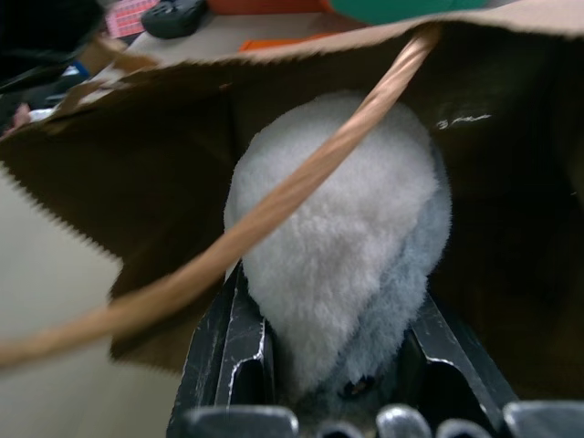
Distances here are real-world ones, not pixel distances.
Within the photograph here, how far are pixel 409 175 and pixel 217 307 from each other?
4.1 centimetres

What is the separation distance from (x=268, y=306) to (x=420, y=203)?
1.24 inches

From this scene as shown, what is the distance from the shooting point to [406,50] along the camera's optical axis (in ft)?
0.208

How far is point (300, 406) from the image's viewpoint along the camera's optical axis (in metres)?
0.061

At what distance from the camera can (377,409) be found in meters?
0.061

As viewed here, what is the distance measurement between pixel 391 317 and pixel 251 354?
0.023 m

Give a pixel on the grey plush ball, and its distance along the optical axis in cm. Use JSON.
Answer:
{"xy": [338, 227], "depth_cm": 5.8}

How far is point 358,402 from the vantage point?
0.060 metres

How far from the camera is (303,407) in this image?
2.38 inches

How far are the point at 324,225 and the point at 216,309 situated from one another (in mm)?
25

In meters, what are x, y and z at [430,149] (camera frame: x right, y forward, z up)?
(0.027, 0.069, 0.013)

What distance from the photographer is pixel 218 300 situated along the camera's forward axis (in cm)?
6.6

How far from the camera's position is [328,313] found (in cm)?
5.8

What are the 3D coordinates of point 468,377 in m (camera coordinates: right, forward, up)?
(0.028, 0.055, -0.024)

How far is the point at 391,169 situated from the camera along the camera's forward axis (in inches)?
2.44
